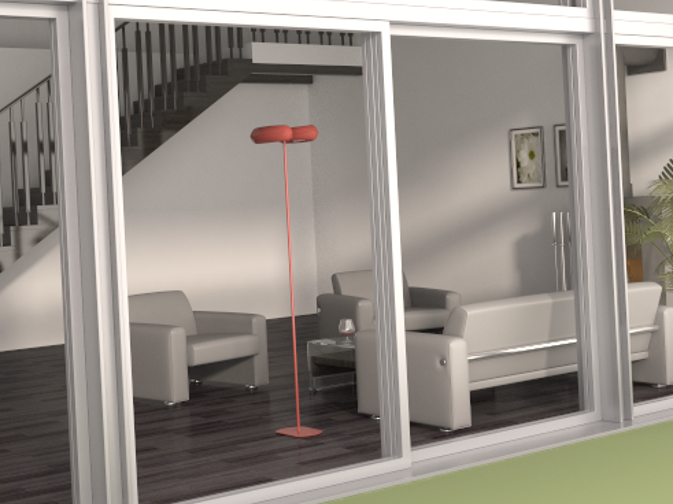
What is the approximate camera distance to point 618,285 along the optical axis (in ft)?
23.2

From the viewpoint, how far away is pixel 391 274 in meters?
6.00

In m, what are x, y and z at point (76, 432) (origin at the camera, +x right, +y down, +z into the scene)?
(-1.08, 0.74, 4.98)

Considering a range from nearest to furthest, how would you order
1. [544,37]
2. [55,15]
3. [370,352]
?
[55,15]
[544,37]
[370,352]

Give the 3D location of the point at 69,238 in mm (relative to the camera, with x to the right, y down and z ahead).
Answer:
(-1102, -53, 4944)

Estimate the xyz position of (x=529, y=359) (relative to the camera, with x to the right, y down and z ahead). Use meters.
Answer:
(1.16, 0.64, 7.48)

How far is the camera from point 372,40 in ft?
19.7

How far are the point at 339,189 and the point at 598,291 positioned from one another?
7040 millimetres

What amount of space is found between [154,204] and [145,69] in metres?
1.45

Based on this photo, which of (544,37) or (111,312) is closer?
(111,312)

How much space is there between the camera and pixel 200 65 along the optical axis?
12651mm

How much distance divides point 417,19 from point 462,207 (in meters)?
6.43

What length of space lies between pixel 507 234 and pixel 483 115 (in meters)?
1.21

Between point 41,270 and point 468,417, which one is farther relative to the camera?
point 41,270

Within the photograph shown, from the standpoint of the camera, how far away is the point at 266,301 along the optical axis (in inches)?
545

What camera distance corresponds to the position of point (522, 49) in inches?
459

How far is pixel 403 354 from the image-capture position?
603 centimetres

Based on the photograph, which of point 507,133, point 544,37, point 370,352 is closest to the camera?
point 544,37

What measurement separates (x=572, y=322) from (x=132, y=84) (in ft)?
21.6

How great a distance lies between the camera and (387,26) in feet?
19.5

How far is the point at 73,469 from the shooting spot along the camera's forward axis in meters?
5.03

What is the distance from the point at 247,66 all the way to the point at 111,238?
7709mm
